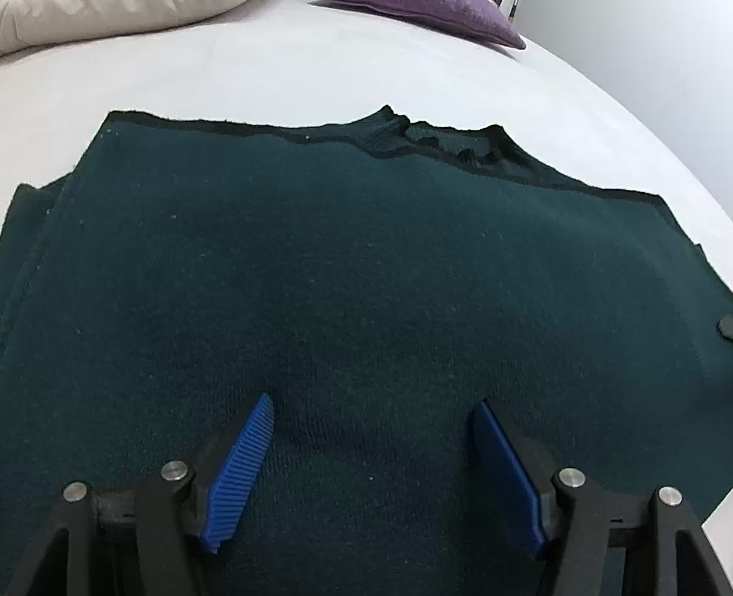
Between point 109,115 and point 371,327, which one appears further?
point 109,115

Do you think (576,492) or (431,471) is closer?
(576,492)

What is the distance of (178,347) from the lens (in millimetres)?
105

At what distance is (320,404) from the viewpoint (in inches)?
4.19

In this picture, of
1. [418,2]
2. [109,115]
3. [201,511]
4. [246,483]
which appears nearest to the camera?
[201,511]

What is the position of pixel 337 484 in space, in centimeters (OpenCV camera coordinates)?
(-0.8, 5.3, 9.5)

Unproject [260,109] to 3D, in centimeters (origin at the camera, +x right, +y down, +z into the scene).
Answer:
(-7.4, -13.0, 22.5)

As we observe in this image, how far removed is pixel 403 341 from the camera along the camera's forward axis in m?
0.121

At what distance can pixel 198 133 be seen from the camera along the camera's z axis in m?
0.165

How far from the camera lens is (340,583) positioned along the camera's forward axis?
0.256 feet

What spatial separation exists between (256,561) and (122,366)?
7.1cm

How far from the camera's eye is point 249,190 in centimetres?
14.5

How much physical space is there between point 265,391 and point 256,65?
302mm

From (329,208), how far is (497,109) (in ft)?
0.951

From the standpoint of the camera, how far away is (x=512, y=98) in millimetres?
379

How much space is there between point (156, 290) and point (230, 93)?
196 mm

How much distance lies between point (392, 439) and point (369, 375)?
0.069 feet

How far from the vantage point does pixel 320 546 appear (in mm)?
84

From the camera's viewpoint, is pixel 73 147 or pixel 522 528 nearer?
pixel 522 528

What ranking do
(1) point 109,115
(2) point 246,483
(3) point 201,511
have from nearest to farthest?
1. (3) point 201,511
2. (2) point 246,483
3. (1) point 109,115

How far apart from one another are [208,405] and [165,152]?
12.6 centimetres

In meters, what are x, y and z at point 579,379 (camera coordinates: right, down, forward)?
(0.085, 0.032, 0.127)

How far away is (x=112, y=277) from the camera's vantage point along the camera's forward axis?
0.363 ft
